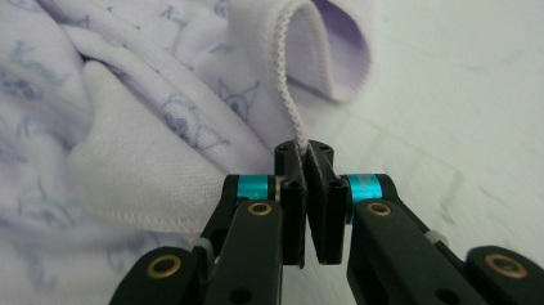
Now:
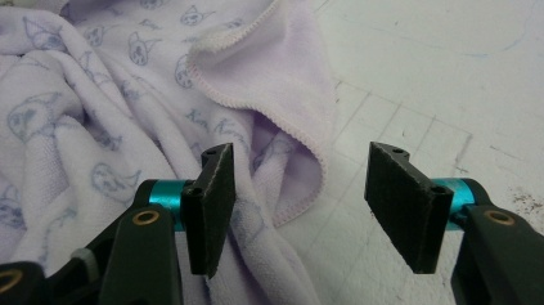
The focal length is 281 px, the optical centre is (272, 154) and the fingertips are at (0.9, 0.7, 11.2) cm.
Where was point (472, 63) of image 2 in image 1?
[468, 78]
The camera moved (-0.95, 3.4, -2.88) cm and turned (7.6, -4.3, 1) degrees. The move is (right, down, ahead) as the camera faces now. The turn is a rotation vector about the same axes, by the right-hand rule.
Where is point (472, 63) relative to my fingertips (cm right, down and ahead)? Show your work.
In image 1: (468, 78)
Lens distortion: small
Corrected for the turn = (468, 78) rotated by (-7.6, 4.3, -1) degrees = (494, 110)
Shift in y = 110 - 63 = 47 px
Pixels from centre = 110 - 154 = -44 px
Depth = (focal length * move down - pixels from centre * move ahead) / shift = (281 * 3.4 - (-44) * (-2.88)) / 47 = (955.4 - 126.72) / 47 = 828.68 / 47 = 17.6 cm
Right of the camera: about 12.7 cm
Down from the camera: about -5.7 cm
From the fingertips = (right, down, depth) - fingertips = (12.7, -5.7, 17.6) - (0.9, 0.7, 11.2) = (11.8, -6.4, 6.4) cm
Between the fingers? no
